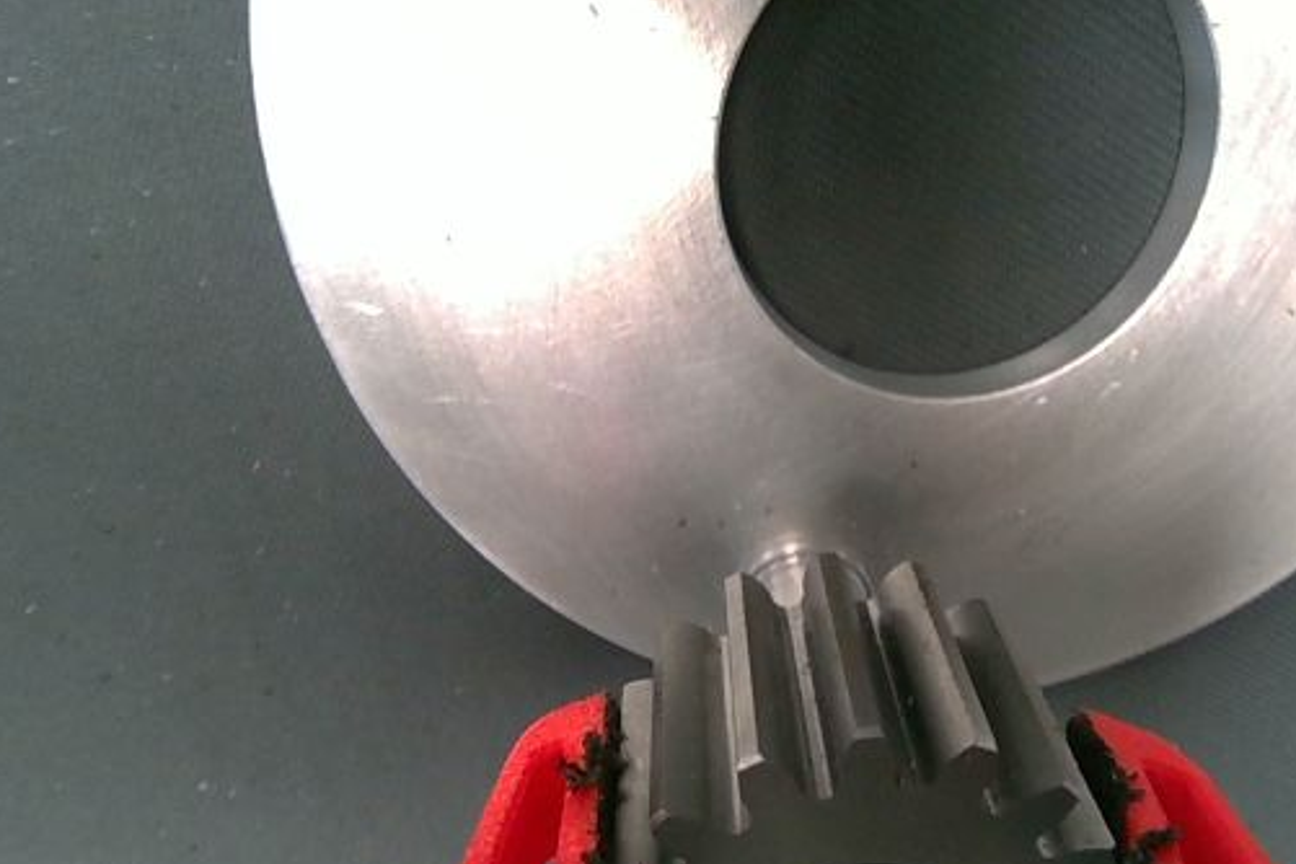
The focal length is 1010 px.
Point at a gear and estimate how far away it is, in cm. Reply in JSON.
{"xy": [867, 839], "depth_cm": 7.8}
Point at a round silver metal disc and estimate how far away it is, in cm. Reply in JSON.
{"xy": [487, 125], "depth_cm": 9.8}
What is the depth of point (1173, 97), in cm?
10.7
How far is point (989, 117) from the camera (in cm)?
10.7
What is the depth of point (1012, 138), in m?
0.108
